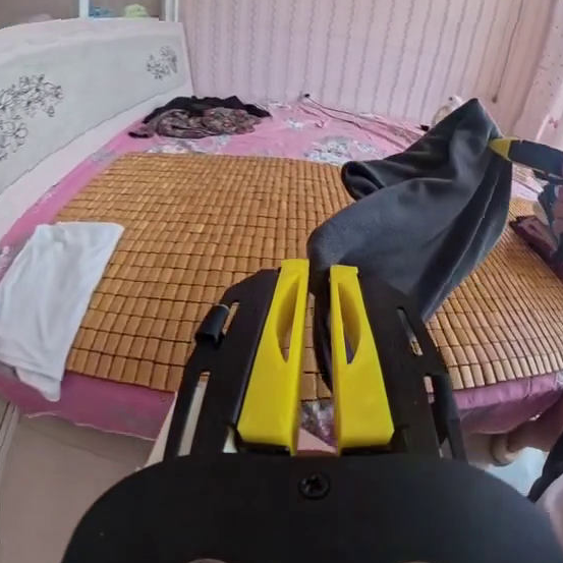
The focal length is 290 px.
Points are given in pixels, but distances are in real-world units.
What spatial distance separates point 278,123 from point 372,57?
1.056 m

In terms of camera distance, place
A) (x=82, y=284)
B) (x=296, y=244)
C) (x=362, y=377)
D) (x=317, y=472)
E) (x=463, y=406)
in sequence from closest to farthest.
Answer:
(x=317, y=472)
(x=362, y=377)
(x=463, y=406)
(x=82, y=284)
(x=296, y=244)

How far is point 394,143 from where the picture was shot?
1373 mm

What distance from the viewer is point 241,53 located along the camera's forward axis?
5.665 ft

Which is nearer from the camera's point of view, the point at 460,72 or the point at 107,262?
the point at 107,262

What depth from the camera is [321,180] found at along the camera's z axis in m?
0.945

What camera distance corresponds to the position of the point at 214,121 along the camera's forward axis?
4.139 feet

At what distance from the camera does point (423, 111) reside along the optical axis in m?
1.892

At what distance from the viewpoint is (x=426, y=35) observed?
1444 mm

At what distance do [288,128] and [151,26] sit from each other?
1.070 meters

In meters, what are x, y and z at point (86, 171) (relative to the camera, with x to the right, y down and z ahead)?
(-0.778, -0.401, 0.937)

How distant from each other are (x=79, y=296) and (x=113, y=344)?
0.464 ft

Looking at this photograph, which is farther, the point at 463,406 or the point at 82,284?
the point at 82,284

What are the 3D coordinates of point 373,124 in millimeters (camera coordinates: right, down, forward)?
(574, -1022, 1622)

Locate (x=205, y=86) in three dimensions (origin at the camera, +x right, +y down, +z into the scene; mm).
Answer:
(-660, -1512, 1919)

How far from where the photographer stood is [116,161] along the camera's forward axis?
1008mm

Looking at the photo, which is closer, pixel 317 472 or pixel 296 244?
pixel 317 472

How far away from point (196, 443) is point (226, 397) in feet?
0.046

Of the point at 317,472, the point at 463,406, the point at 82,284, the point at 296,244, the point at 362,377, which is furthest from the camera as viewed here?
the point at 296,244

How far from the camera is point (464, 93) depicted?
1.701m

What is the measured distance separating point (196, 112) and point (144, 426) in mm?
1418

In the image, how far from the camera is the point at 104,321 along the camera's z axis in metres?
0.505

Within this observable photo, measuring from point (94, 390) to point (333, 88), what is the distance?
231.2 centimetres
